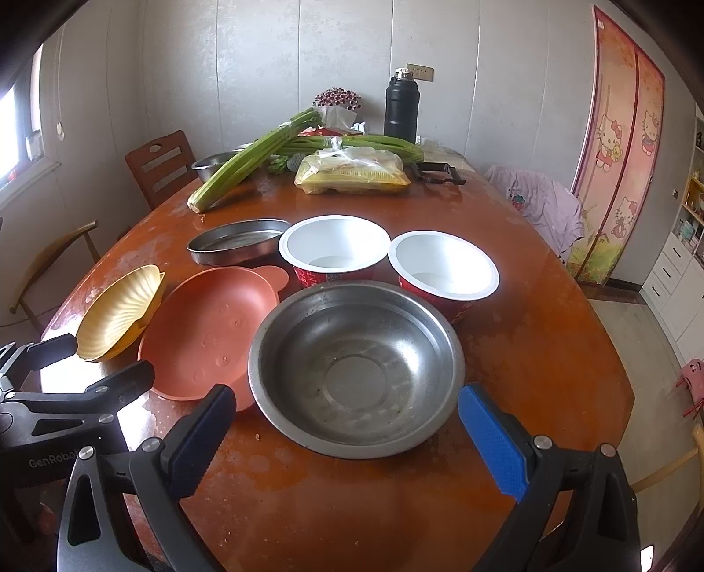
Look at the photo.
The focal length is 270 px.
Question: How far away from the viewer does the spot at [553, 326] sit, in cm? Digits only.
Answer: 25.4

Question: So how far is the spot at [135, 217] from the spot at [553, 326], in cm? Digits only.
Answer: 163.6

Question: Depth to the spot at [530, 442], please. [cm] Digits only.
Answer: 6.5

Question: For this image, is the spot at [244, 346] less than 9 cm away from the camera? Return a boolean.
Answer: False

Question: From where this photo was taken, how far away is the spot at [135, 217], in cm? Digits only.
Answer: 102.5

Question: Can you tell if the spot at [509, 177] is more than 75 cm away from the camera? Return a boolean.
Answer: True

